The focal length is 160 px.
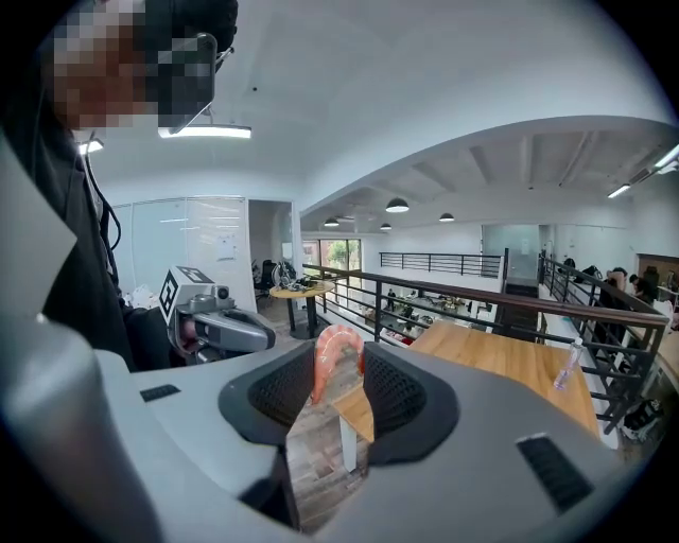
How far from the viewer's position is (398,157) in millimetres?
1113

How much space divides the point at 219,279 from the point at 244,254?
56.8cm

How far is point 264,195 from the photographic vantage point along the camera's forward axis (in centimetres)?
241.3

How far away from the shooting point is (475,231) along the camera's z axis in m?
4.223

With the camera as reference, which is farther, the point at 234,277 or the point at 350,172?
the point at 234,277

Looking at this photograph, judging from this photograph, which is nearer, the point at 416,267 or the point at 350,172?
the point at 350,172

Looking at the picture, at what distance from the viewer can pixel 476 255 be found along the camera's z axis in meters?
4.265

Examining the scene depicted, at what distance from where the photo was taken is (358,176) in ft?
5.053

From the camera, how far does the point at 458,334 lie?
30.70 inches

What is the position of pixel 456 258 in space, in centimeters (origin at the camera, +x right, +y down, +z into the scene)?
(405.0, -34.9, 482.7)

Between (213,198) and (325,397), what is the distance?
115.76 inches

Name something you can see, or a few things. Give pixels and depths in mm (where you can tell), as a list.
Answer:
- pink curled shrimp [331,358]
- black railing [475,295]: 830 mm
- wooden table [509,361]
- water bottle [569,364]

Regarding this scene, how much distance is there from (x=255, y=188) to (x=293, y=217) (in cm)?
82.4

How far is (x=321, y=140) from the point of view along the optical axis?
2.073 meters

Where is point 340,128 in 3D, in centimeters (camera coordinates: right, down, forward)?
(0.9, -180.7, 169.5)

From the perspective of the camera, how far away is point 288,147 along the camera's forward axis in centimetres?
241.5

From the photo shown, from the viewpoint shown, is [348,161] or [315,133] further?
[315,133]

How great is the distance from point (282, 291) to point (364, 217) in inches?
185.83
